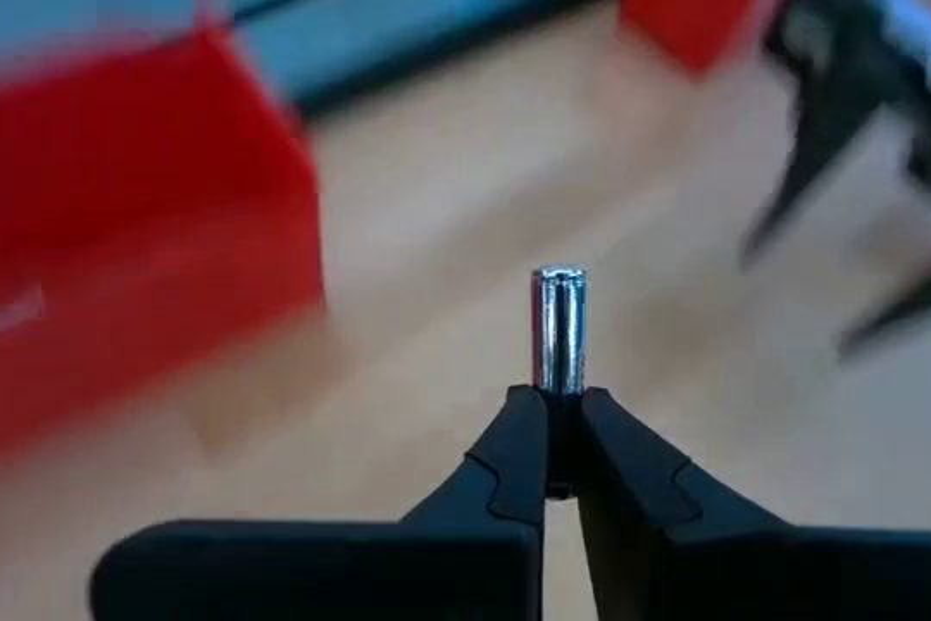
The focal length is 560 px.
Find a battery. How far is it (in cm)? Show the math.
Position in the image: (561, 328)
Edge pixels: (559, 266), (559, 394)
Size in the image = 394 - 266 = 128 px
Actual size ≈ 2.2 cm
Depth = focal length · actual size / size in the image = 560 · 2.2 / 128 = 9.6 cm
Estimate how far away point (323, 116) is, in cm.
32.9
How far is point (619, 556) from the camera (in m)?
0.066
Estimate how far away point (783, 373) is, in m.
0.287
